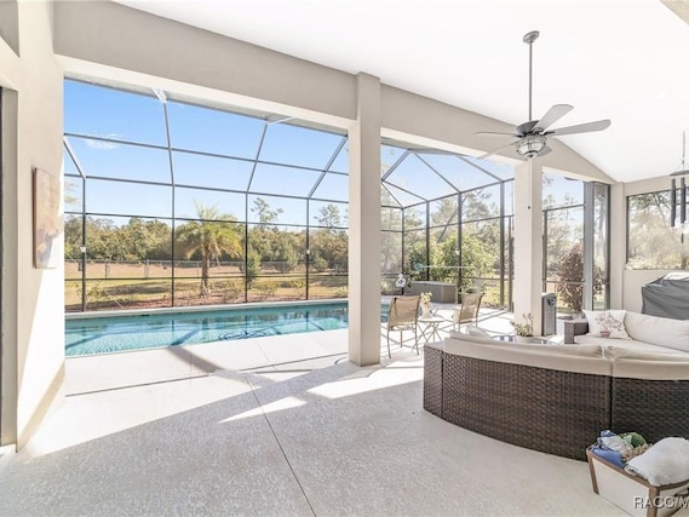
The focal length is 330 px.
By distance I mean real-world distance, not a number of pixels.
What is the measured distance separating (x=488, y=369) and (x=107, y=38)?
437 cm

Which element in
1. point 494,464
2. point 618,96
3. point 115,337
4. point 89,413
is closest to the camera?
point 494,464

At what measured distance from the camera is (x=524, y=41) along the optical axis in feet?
11.5

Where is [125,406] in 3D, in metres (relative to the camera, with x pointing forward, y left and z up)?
(2.97, 2.01, -1.35)

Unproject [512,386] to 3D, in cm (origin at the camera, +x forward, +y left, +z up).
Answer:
(246, -123, -94)

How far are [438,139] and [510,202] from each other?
4750 mm

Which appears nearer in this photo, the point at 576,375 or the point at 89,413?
the point at 576,375

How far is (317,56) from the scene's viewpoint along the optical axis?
12.5 feet

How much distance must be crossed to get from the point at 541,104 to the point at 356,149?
293 centimetres

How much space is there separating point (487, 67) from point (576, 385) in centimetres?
362

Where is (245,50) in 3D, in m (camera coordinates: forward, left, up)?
(3.59, 1.09, 2.28)

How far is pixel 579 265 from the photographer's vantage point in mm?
8057

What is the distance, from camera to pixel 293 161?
885cm

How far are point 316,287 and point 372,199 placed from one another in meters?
6.90

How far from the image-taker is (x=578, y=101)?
4.74 m

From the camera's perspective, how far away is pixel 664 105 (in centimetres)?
474

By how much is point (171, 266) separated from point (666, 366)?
9597 mm

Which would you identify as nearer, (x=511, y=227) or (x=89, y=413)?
(x=89, y=413)

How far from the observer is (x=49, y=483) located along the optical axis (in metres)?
1.96

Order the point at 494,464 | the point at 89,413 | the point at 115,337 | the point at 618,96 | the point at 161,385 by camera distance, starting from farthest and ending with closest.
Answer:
1. the point at 115,337
2. the point at 618,96
3. the point at 161,385
4. the point at 89,413
5. the point at 494,464

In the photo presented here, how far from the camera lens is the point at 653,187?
702 cm

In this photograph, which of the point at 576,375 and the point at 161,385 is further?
the point at 161,385

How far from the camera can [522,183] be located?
19.6 feet
